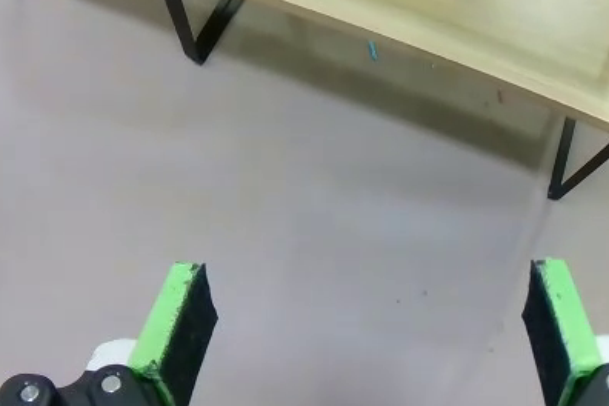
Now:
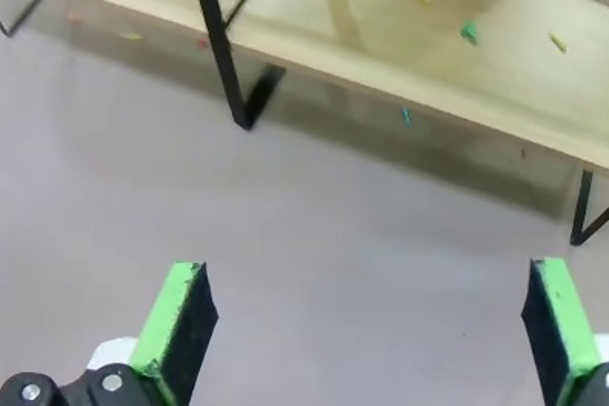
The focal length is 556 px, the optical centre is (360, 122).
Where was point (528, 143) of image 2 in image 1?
[502, 84]
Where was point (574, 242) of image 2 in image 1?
[552, 195]
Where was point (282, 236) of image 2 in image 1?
[233, 179]
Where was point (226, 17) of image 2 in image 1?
out of view
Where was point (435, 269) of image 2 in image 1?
[399, 221]
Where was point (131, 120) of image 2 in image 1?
[81, 55]
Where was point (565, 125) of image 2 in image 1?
[544, 65]
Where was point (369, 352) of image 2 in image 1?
[324, 310]
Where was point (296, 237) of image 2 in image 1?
[248, 181]
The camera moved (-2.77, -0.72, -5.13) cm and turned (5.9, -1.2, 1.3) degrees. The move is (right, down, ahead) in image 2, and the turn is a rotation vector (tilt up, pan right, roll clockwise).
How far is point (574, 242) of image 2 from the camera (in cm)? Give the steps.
In image 1: (552, 195)
Lens distortion: too large to triangulate
Depth by eye ≈ 57.5 cm
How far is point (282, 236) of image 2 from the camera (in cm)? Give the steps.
In image 1: (233, 179)
Lens distortion: small
With the camera's turn undone = (233, 179) rotated by (-5.9, 1.2, -1.3) degrees = (245, 240)
Parallax in x = 245 - 282 = -37 px
Pixels from centre = 245 - 360 = -115 px
Depth = (focal length * move right - pixels from centre * move ahead) / parallax = (556 * (-2.77) - (-115) * (-5.13)) / (-37) = (-1540.12 - 589.95) / (-37) = -2130.07 / (-37) = 57.6 cm
